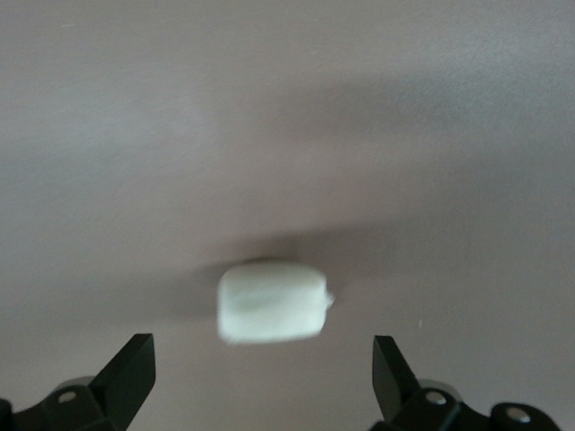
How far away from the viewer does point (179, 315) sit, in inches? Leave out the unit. 9.7
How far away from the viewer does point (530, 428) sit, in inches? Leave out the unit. 3.5
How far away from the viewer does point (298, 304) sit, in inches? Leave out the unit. 8.3
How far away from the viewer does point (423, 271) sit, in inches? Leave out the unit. 9.7
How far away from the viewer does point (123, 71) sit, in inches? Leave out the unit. 8.2
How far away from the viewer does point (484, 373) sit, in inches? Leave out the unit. 10.5
